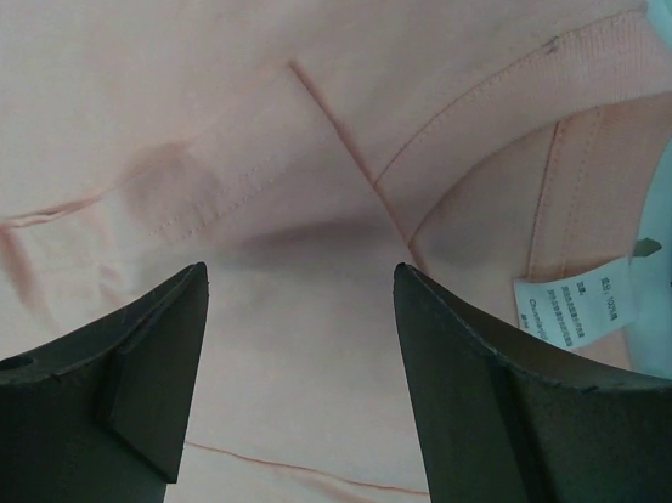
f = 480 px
Question: How far the fingers are from the pink cloth @ column 303, row 107, in millimetres? Just the number.
Answer: 54

Question: I need the distance from the fingertips to the white label @ column 574, row 311. (in millimetres) Just the number.
Answer: 91

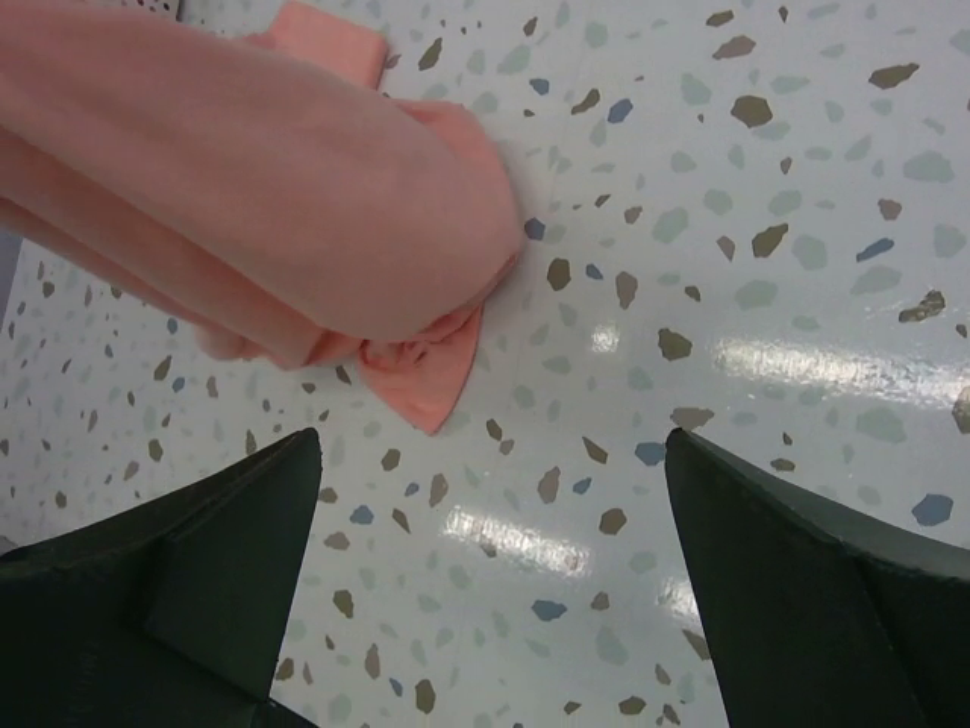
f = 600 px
Question: How far the fingers are from the pink cloth @ column 314, row 219, in millimetres? Just the number.
Answer: 160

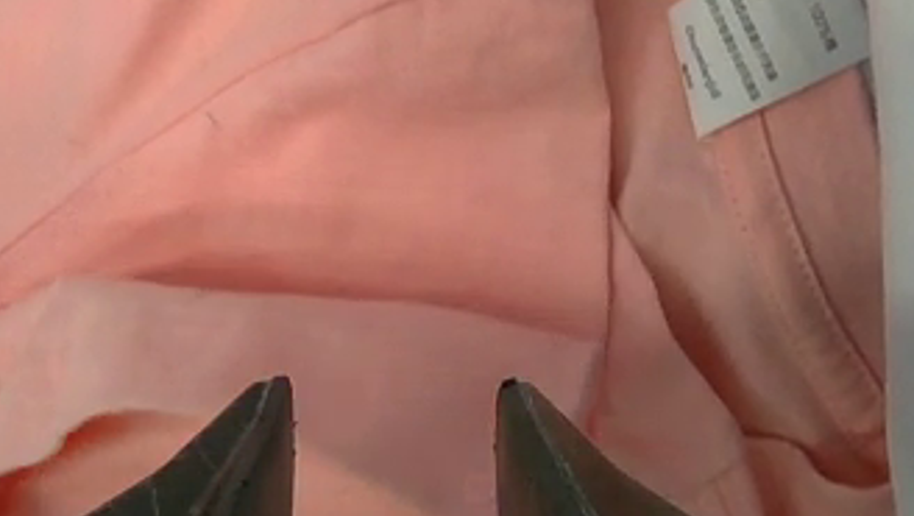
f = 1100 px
Question: How far the fingers are from the pink cloth @ column 271, row 71, in millimetres? Just the number.
Answer: 114

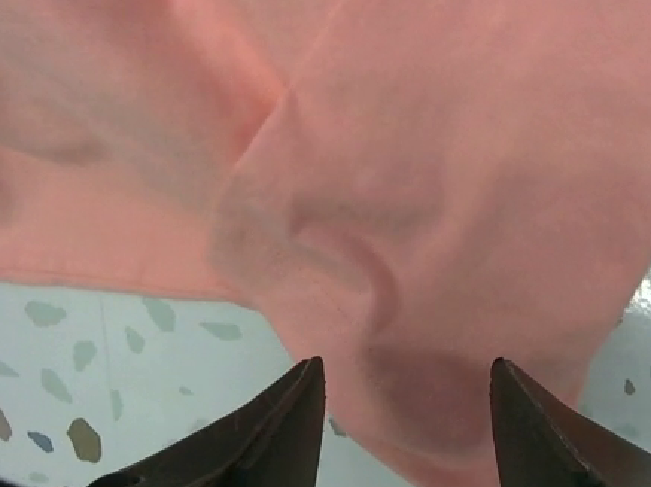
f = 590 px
Question: How far the fingers are from the pink cloth @ column 426, row 152, in millimetres? Just the number.
Answer: 56

